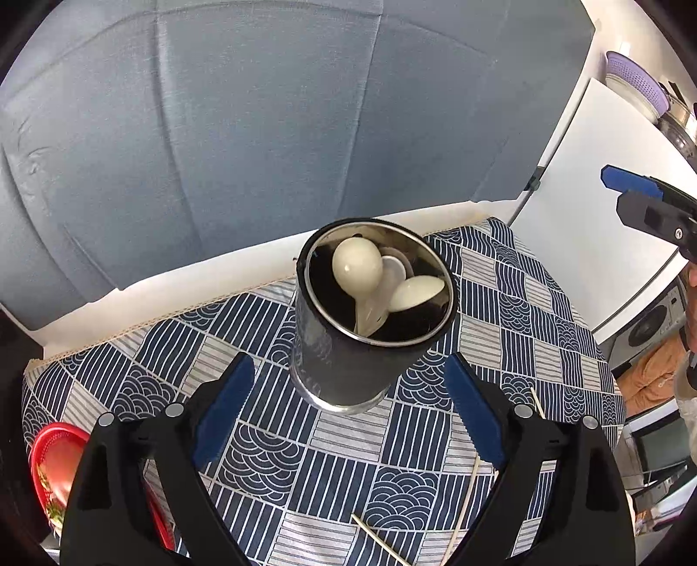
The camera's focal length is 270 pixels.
1. What's the as-the-crow-flies distance from point (x=482, y=300) to the dark metal utensil holder seen at (x=336, y=366), in m?
0.314
